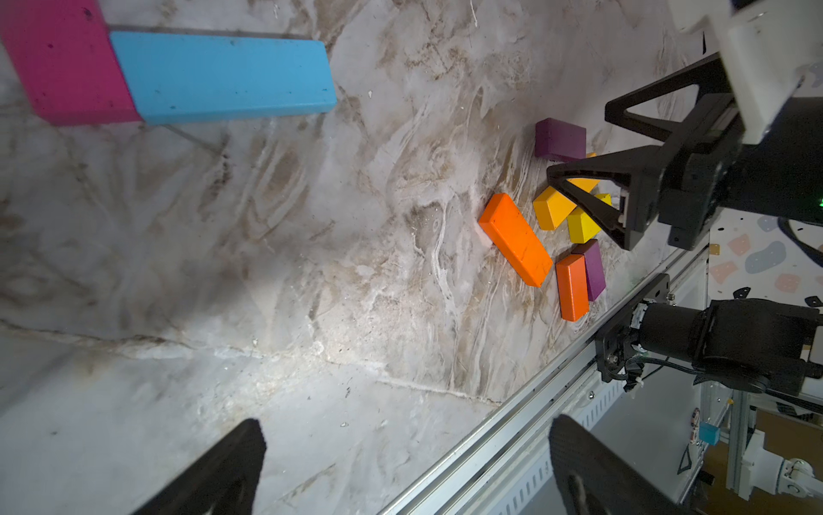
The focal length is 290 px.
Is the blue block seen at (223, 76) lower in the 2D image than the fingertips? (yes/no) no
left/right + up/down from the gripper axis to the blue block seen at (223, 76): left 3.3 in, up 4.0 in
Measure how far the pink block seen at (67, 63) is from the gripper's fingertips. 6.9 in
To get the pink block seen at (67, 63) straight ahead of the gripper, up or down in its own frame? up
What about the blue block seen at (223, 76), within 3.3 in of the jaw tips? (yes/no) no
